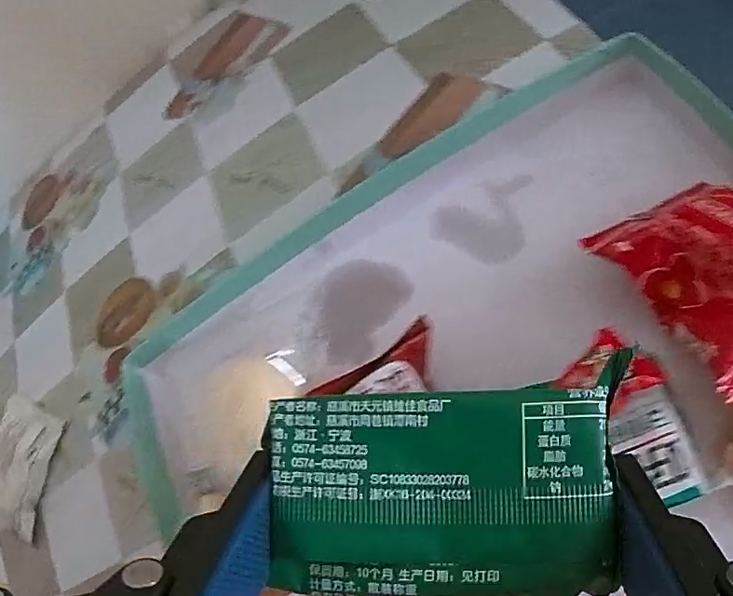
Camera distance of point (592, 271)? No need to be exact.
Roughly 22 centimeters from the viewpoint.

What is the distance between the camera and point (64, 184)? No need to be exact.
Depth: 40 centimeters.

Point (64, 184) is how far from point (132, 497)? No need to be exact.
I'd say 26 centimeters.

Distance of point (572, 53) from the lens? No need to be exact.
26 centimeters from the camera.

closer one? point (508, 567) / point (722, 294)
Point (508, 567) is closest.

